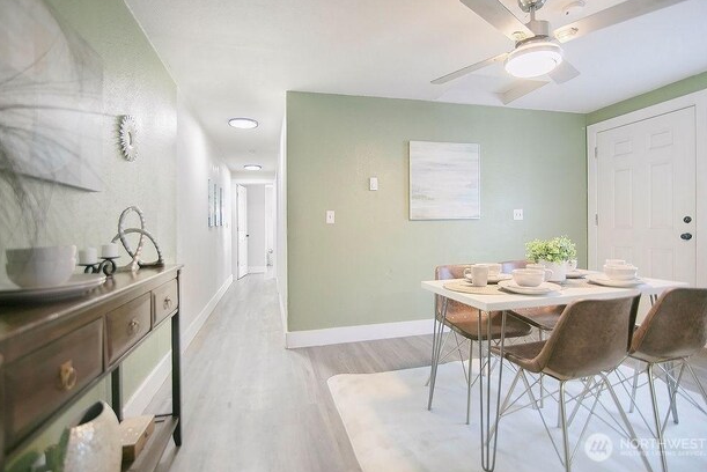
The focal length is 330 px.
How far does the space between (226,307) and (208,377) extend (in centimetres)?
224

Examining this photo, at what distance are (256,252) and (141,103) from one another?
6.25 m

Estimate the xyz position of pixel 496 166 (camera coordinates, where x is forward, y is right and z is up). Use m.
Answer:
(3.54, 1.56, 0.76)

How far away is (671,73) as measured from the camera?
277 centimetres

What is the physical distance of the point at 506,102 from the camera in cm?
320

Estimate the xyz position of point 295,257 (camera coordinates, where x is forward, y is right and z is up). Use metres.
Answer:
(3.02, -0.54, -0.20)

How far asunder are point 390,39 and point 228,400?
101 inches

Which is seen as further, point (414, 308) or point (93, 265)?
point (414, 308)

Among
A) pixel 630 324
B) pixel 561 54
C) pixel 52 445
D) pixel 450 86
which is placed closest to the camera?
pixel 52 445

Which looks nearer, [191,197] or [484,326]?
[484,326]

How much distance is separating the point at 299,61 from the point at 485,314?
2.23 metres

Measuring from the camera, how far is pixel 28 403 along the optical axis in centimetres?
59

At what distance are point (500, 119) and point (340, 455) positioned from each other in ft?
11.4

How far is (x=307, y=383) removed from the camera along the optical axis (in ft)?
7.40

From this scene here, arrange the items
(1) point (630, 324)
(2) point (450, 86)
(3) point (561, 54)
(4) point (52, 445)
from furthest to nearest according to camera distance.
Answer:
(2) point (450, 86) → (3) point (561, 54) → (1) point (630, 324) → (4) point (52, 445)

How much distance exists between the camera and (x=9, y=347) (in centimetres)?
54

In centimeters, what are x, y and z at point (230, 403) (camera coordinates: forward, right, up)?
(201, -75, -102)

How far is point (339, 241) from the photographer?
313 centimetres

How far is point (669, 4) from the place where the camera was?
1.36 meters

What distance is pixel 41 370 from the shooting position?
24.8 inches

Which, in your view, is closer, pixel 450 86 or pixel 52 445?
pixel 52 445

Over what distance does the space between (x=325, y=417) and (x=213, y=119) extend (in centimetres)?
339

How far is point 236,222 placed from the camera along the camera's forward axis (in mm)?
6977
